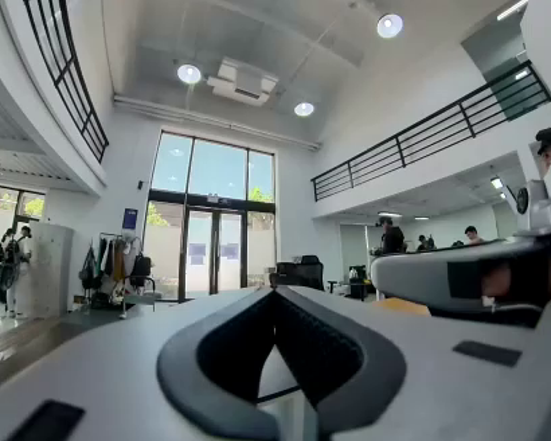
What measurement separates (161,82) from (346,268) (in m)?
8.03

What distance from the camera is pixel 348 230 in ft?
22.69

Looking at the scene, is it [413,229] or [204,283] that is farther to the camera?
[413,229]

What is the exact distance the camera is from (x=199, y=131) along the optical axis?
5009mm

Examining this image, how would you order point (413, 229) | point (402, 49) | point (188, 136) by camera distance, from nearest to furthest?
point (402, 49) → point (188, 136) → point (413, 229)

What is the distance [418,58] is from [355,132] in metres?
2.43

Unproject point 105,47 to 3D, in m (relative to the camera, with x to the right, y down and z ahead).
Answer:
(-3.350, -3.176, 2.301)

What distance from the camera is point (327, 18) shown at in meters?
3.16

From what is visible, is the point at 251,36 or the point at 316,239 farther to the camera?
the point at 316,239

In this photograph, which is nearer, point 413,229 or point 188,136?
point 188,136

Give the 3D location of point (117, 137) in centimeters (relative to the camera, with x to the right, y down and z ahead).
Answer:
(-385.4, -186.7, 387.9)

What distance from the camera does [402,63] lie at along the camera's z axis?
135.05 inches

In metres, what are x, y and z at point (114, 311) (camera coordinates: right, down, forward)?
(-3.026, 1.853, 3.213)

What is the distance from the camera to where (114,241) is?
3494 millimetres

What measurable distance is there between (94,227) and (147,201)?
1303 mm

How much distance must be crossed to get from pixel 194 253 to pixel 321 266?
10.092 feet

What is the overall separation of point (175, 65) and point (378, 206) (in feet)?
21.85

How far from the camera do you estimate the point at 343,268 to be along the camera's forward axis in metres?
6.57

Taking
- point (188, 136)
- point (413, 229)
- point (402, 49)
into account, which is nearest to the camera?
point (402, 49)

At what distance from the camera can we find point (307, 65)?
4406mm

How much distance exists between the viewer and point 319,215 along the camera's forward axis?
20.054 ft

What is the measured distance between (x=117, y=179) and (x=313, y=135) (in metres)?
5.92

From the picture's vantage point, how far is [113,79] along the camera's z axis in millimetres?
3141
